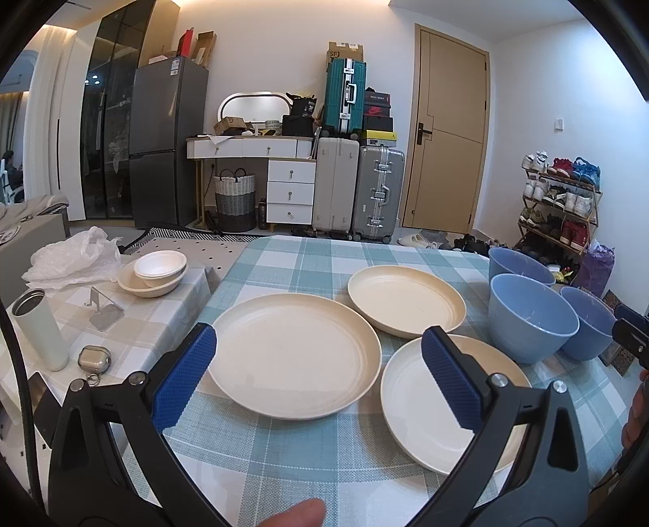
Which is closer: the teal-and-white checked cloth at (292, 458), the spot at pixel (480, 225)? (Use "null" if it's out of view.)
the teal-and-white checked cloth at (292, 458)
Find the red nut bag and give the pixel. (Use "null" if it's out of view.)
null
